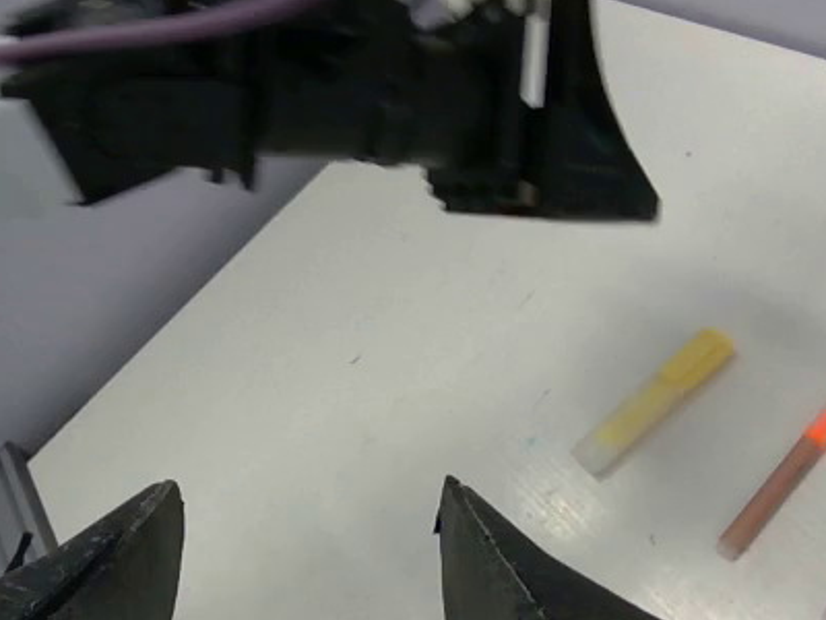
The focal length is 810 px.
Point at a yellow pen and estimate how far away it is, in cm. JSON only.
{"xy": [688, 368], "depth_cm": 50.3}
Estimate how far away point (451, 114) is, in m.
0.350
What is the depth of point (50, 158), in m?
0.305
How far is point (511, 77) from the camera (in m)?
0.349
